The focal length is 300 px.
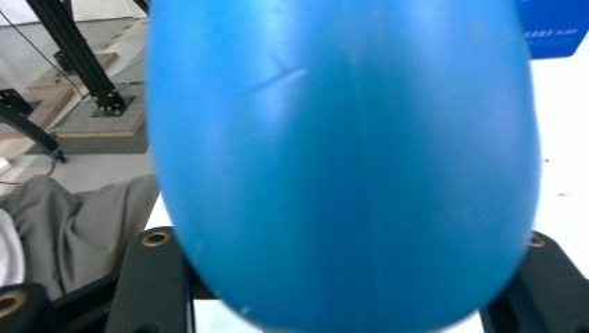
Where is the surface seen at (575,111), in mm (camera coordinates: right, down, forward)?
(235, -45, 250)

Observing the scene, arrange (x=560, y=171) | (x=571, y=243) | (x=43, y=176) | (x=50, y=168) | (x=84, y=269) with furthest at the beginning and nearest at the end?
(x=50, y=168), (x=43, y=176), (x=84, y=269), (x=560, y=171), (x=571, y=243)

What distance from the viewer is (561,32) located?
28.9 cm

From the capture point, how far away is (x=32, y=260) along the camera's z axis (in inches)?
12.39

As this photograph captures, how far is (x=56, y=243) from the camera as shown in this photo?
32.5 centimetres

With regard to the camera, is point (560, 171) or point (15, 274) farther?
point (15, 274)

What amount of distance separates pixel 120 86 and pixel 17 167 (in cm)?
62.4

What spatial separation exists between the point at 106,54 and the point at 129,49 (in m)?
0.156

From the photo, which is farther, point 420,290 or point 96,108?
point 96,108

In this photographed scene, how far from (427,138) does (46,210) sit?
1.373 feet

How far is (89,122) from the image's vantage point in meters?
1.465

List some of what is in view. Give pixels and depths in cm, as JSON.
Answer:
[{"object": "bottle", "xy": [347, 160], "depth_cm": 4.7}]

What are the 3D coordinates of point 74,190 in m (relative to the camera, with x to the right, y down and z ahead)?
(-0.876, 0.099, 1.194)

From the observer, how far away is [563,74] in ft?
0.947

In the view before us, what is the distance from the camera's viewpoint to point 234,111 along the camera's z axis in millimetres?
48

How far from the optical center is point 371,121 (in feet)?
0.149

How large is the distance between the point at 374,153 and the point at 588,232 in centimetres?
21.3

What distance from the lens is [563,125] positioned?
0.241m
